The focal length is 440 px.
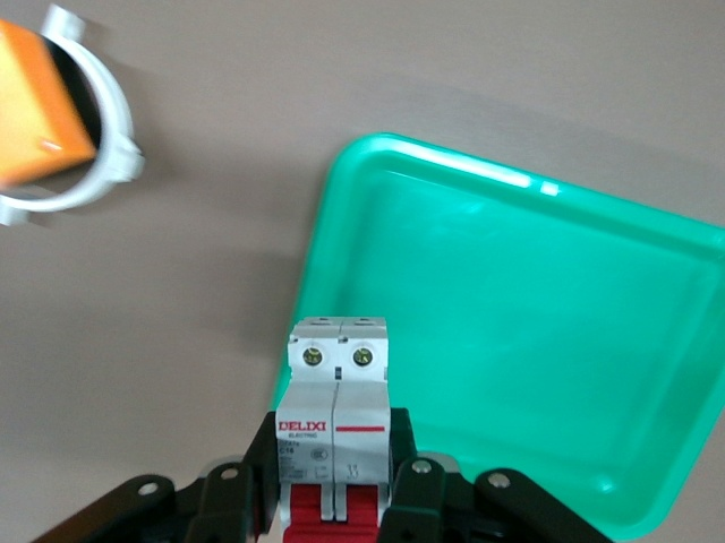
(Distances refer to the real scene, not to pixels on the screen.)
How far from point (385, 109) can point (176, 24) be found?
0.152 metres

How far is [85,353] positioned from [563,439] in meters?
0.400

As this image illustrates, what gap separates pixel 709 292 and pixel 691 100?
14.4 centimetres

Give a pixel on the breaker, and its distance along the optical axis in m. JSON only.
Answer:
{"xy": [337, 413], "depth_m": 0.143}

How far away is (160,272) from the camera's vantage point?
335 millimetres

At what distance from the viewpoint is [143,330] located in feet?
1.138

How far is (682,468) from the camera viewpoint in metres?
0.340

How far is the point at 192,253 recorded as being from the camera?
1.089 ft

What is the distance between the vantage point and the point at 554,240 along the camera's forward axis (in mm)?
327

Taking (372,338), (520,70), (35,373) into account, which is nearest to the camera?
(372,338)

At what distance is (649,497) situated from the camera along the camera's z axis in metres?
0.351

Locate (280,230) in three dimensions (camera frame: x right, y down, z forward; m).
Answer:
(-0.063, -0.032, 0.328)

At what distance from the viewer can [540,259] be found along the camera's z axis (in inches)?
13.01

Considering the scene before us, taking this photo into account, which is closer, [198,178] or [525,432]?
[198,178]

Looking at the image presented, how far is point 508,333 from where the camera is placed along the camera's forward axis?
0.344 m

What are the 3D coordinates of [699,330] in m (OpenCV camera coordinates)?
(0.261, 0.045, 0.338)

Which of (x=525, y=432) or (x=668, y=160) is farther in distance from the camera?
(x=525, y=432)

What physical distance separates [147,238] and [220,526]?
0.287 metres
